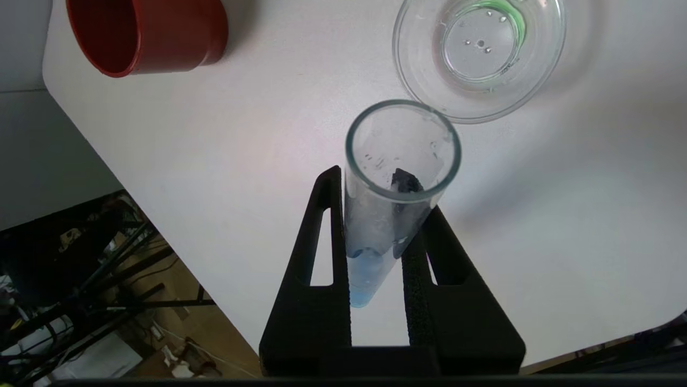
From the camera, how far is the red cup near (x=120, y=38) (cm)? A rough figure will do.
29
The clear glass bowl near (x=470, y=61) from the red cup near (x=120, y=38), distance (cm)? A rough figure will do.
28
